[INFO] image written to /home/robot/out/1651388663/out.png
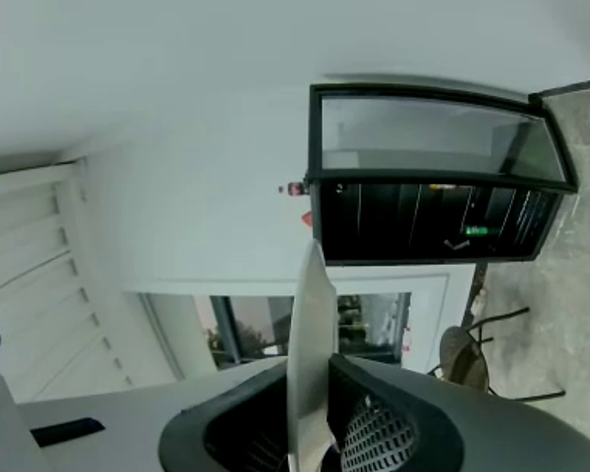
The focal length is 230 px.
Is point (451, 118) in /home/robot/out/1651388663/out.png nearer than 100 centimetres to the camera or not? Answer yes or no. Yes.
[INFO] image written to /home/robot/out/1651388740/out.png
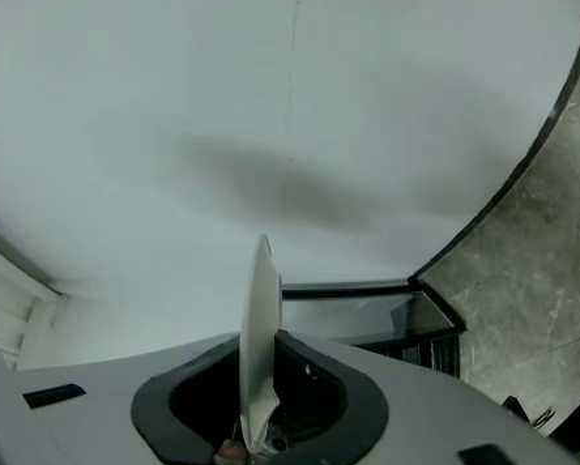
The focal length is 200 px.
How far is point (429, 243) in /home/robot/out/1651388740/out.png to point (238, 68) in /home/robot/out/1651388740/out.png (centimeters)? 92.0 centimetres.
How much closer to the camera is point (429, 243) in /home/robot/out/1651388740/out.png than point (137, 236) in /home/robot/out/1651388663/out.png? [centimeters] 55.3 centimetres.
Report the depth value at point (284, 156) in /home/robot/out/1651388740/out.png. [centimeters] 43.6 centimetres.
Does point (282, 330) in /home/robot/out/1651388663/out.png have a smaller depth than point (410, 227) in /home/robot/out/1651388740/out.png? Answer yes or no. No.
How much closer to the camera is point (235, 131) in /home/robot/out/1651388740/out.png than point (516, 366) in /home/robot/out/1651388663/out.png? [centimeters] 39.7 centimetres.
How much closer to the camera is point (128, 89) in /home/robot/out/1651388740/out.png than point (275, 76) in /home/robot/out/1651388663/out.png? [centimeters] 44.6 centimetres.
